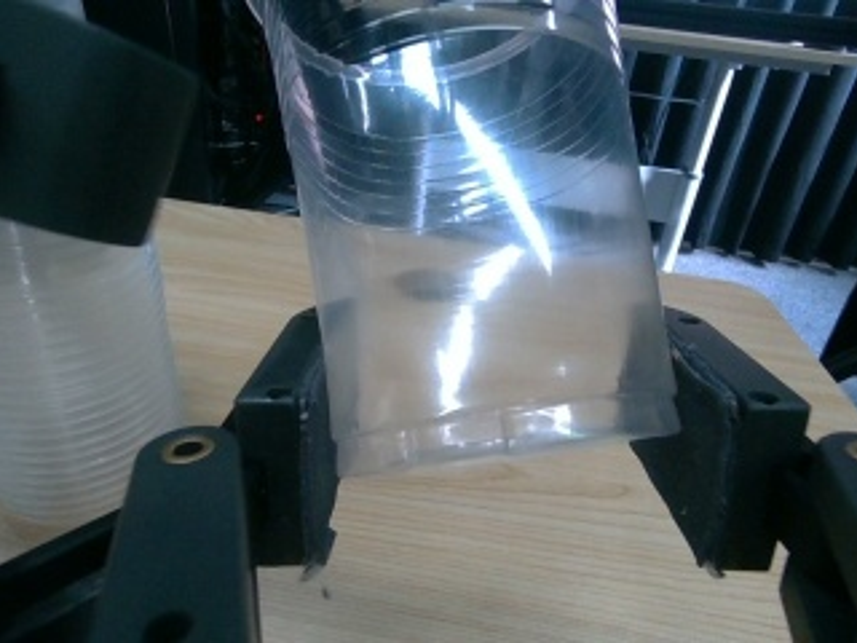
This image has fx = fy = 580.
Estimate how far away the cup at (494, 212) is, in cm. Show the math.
Physical size ≈ 4.6 cm
Edges: (310, 242), (640, 189)
Apparent size = √((640 − 310)² + (242 − 189)²) = 334 px
Depth = focal length × physical size ÷ apparent size = 580 × 4.6 ÷ 334 = 8.0 cm
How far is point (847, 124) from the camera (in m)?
1.833
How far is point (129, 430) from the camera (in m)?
0.206
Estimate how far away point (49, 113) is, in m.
0.061
